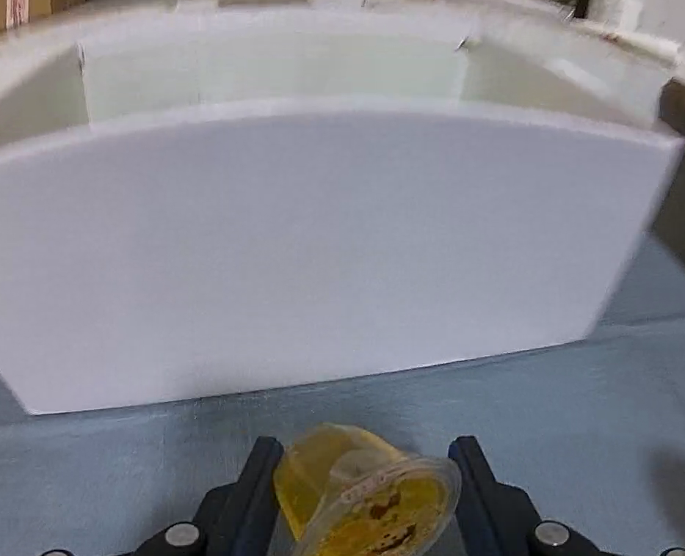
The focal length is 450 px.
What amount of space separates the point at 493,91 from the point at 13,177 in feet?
0.94

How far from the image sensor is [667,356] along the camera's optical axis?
21.4 centimetres

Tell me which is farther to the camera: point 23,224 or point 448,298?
point 448,298

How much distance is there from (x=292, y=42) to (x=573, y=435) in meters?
0.29

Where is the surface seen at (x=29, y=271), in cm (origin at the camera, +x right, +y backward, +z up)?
(-9.9, -11.9, 0.5)

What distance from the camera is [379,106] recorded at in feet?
0.38

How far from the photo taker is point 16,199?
0.10 m

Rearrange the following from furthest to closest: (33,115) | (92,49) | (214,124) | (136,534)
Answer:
1. (92,49)
2. (33,115)
3. (136,534)
4. (214,124)

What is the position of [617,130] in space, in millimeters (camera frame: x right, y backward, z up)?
(95, -133, 56)

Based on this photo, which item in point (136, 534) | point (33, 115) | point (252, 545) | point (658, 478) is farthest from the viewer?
point (33, 115)

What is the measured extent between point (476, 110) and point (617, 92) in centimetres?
55.3

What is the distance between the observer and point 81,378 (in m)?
0.15

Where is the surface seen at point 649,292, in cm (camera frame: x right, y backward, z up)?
(21.0, -26.0, -0.4)

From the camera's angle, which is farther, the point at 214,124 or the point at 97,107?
the point at 97,107

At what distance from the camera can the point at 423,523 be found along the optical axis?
0.294 ft

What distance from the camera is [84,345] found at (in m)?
0.14

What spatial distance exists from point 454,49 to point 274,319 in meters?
0.26

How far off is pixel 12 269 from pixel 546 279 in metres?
0.20

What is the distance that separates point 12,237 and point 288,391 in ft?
0.41

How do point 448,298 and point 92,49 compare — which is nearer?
point 448,298

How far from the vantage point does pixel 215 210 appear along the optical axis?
0.12 metres

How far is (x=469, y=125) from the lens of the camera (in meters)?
0.12

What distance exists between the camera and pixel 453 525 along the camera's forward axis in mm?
142
